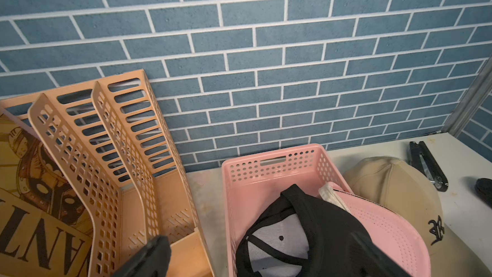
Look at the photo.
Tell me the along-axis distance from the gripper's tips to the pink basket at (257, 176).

Around 32.1 cm to go.

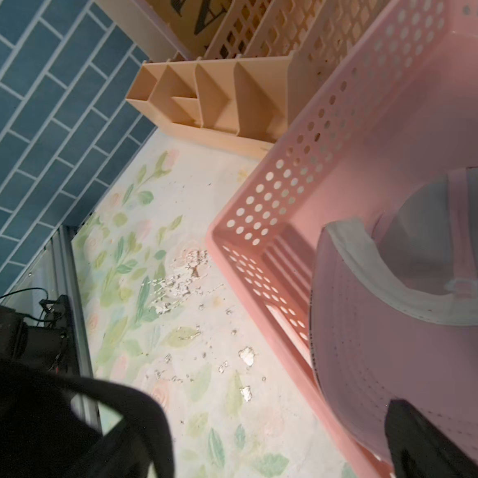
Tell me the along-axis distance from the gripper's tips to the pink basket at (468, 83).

Around 25.3 cm to go.

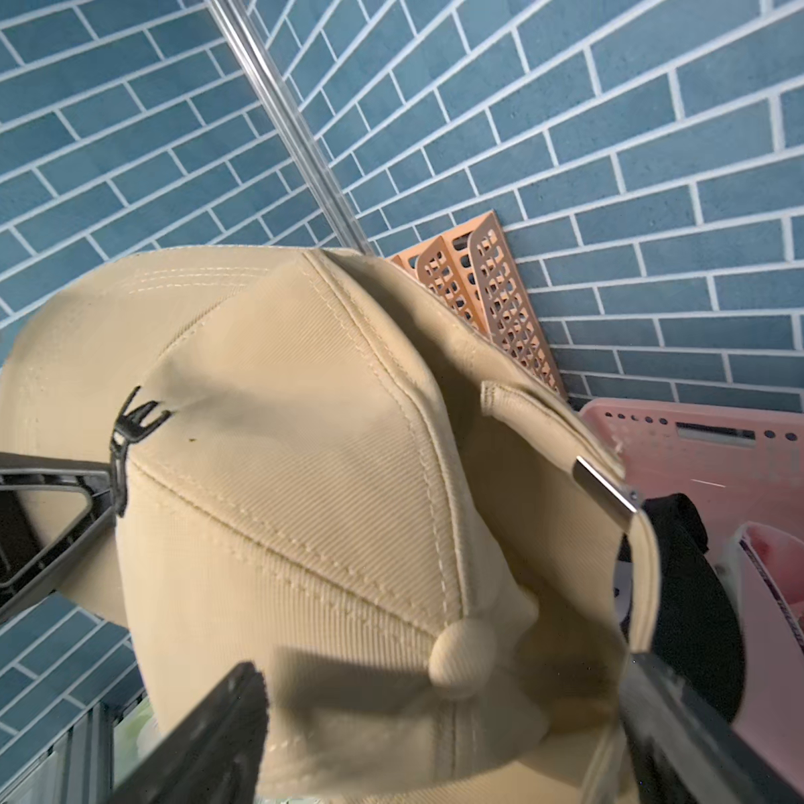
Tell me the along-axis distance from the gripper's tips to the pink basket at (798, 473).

Around 26.9 cm to go.

